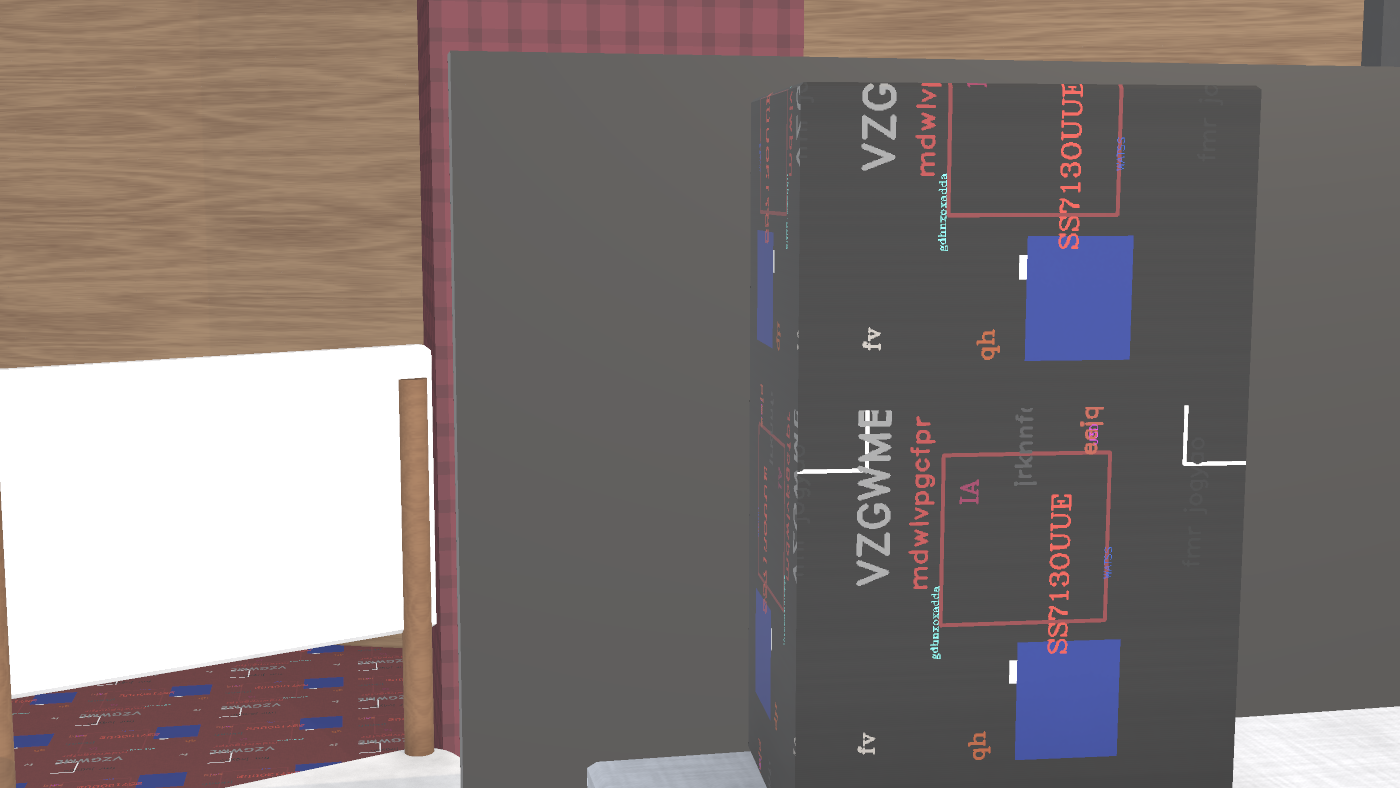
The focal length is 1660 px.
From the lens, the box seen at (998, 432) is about 13.0 inches away.
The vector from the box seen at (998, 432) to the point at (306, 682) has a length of 126.4 inches.
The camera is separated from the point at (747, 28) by 98.0 inches.
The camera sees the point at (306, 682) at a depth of 132.6 inches.
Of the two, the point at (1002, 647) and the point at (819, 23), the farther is the point at (819, 23).
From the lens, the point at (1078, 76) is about 29.4 inches away.
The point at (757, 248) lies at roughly 14.6 inches from the camera.
